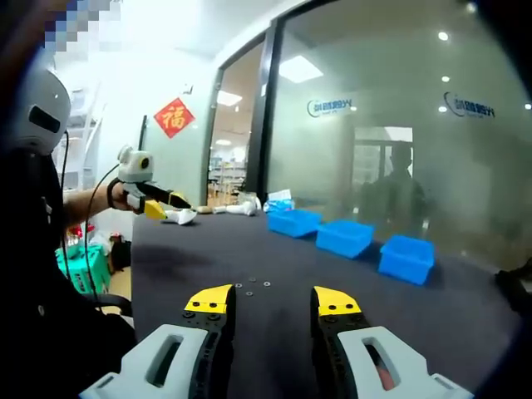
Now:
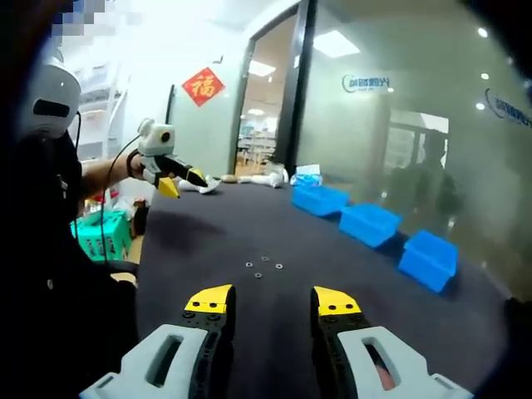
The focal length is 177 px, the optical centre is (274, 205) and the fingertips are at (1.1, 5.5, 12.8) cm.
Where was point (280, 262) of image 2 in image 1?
[267, 280]
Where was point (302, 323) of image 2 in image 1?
[298, 330]
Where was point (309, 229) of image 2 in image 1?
[289, 250]
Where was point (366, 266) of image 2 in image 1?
[348, 275]
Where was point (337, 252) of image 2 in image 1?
[318, 266]
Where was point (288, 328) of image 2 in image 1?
[283, 336]
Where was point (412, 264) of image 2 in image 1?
[391, 265]
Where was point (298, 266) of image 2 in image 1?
[284, 282]
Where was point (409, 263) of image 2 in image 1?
[388, 265]
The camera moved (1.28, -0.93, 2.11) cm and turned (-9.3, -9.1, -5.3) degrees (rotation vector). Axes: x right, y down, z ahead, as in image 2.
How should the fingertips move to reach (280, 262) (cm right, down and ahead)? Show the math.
Same point in image 1: (267, 280)
Lens distortion: too large to triangulate
Depth ≈ 26.1 cm
Right of the camera ≈ 0.9 cm
Down from the camera ≈ 8.9 cm
From the fingertips = (right, down, depth) - fingertips = (0.9, 8.9, 26.1) - (1.1, 5.5, 12.8) = (-0.2, 3.4, 13.3) cm
Would the fingertips close on that exact spot? no
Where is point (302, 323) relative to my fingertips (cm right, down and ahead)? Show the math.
Same point in image 1: (298, 330)
Lens distortion: too large to triangulate
Depth ≈ 15.7 cm
Right of the camera ≈ 3.1 cm
Down from the camera ≈ 12.8 cm
From the fingertips = (right, down, depth) - fingertips = (3.1, 12.8, 15.7) - (1.1, 5.5, 12.8) = (2.0, 7.3, 2.9) cm
Would the fingertips close on that exact spot? no
